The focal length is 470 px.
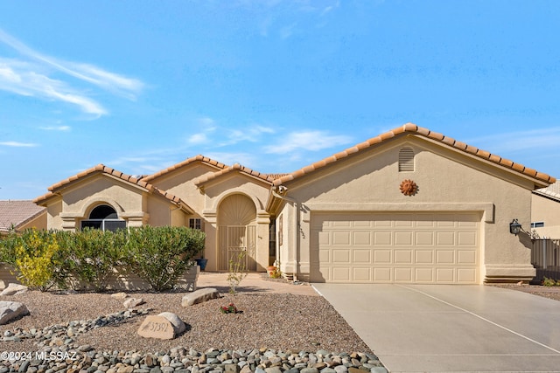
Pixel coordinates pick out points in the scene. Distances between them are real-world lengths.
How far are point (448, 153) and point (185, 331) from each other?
32.5 ft

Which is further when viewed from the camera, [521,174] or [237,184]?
[237,184]

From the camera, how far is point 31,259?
11.0 m

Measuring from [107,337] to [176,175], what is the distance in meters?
14.7

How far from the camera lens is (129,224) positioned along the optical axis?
18.1 meters

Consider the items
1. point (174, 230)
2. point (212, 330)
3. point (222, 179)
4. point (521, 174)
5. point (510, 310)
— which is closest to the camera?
point (212, 330)

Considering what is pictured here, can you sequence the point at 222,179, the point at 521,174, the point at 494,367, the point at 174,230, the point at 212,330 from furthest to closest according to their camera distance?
the point at 222,179, the point at 521,174, the point at 174,230, the point at 212,330, the point at 494,367

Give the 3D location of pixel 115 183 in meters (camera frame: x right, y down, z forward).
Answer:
(-6.48, -0.10, 18.28)

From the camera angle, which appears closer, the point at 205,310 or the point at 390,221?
the point at 205,310

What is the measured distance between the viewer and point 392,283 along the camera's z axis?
1377cm

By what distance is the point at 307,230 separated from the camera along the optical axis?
13.8 meters

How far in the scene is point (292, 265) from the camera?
13.7 meters

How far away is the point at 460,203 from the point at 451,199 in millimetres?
268

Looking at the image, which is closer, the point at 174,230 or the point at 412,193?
the point at 174,230

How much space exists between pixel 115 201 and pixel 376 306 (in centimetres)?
1211

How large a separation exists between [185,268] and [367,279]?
5.57m

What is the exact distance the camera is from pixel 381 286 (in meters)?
13.1

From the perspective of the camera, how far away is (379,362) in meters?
6.05

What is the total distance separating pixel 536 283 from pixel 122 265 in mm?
12445

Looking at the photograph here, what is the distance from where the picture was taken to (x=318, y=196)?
45.7ft

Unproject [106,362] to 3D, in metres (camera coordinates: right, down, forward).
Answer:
(-2.33, 2.36, 6.24)

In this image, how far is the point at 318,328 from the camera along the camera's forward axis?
293 inches

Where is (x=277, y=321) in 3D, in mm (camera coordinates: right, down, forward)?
(-36, 2249, 7723)
